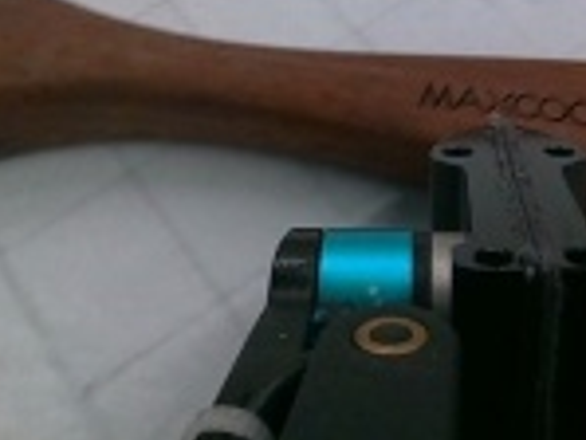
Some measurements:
* **camera-to-brown wooden spoon at x=175, y=72 distance (mm):** 120
* **the spot at pixel x=76, y=438 camera depth (mm):** 109
* **the spot at pixel x=237, y=261 z distance from camera (mm):** 117
* **the spot at pixel x=462, y=100 depth (mm):** 98
